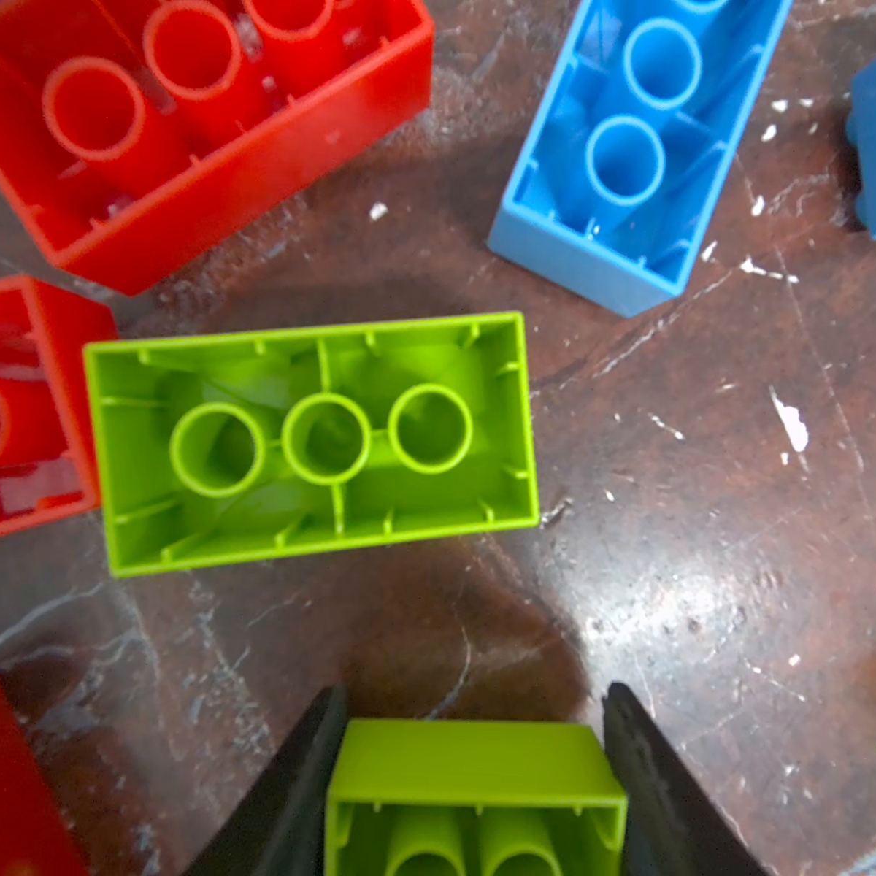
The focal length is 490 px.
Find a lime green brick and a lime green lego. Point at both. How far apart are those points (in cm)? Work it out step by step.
Lime green brick: at (455, 798), depth: about 7.6 cm
Lime green lego: at (289, 442), depth: about 7.5 cm
Difference across the image: about 5.7 cm
Depth difference = 7.6 - 7.5 = 0.1 cm
Distance = sqrt(difference across the image^2 + depth difference^2) = sqrt(5.7^2 + 0.1^2) = 5.7 cm
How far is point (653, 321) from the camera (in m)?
0.10
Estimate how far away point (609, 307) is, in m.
0.10
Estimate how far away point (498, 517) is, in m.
0.08
